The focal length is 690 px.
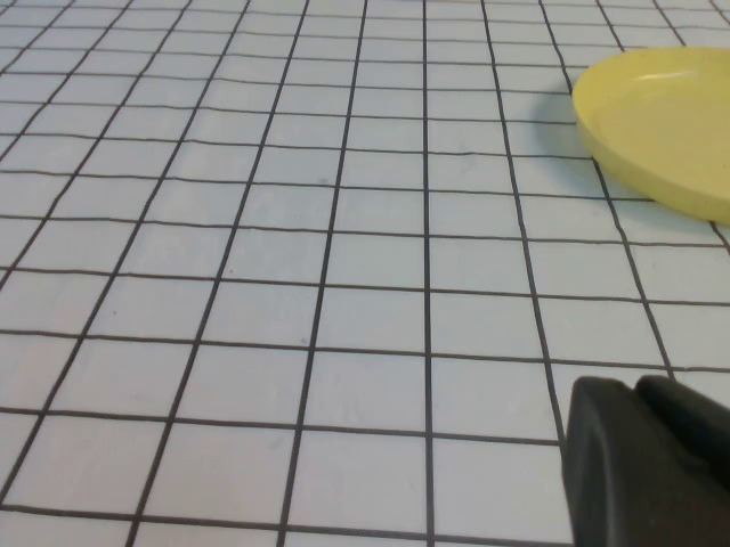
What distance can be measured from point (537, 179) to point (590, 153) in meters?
0.04

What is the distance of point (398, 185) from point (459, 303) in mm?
94

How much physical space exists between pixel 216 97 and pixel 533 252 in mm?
229

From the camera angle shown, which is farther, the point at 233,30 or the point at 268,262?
the point at 233,30

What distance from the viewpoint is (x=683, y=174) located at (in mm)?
380

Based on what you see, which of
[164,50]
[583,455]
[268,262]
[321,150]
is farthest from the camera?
[164,50]

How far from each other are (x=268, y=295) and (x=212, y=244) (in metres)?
0.05

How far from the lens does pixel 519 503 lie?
0.768 ft

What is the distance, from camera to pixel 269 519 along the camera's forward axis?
229 millimetres

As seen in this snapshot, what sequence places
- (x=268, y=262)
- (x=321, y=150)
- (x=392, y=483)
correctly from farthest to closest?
1. (x=321, y=150)
2. (x=268, y=262)
3. (x=392, y=483)

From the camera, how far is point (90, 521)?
22.8cm

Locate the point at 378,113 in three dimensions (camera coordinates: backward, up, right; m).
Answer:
(-0.429, 0.106, 0.011)

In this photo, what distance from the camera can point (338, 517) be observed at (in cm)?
22.9

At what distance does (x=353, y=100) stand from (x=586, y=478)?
0.37 meters

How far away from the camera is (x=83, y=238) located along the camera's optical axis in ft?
1.10

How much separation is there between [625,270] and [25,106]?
0.36 meters

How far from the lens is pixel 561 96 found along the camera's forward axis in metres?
0.45

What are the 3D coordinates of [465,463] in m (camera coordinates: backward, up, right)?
(-0.245, -0.064, 0.037)

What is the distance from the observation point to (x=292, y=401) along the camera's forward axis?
0.26 metres

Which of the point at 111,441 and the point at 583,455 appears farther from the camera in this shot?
the point at 111,441

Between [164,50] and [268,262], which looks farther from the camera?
[164,50]

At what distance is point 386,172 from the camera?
381 millimetres

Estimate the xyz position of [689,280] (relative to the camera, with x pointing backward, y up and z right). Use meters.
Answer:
(-0.318, 0.001, 0.151)
